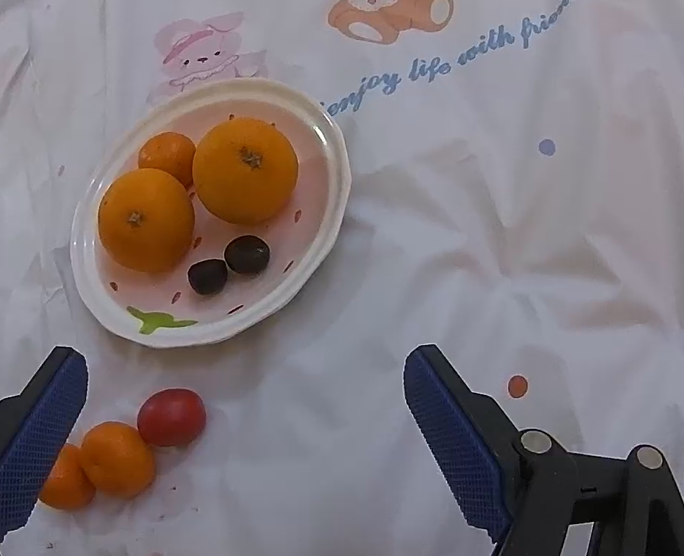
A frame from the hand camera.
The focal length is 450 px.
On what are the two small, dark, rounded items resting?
On the plate
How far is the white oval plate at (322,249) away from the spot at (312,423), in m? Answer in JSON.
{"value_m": 0.089}
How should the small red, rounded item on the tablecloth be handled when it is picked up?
It should be gripped gently around its sides to avoid crushing it or causing it to roll away.
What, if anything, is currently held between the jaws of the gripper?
Nothing is held
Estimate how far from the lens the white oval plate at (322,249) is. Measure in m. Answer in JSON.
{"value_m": 0.232}
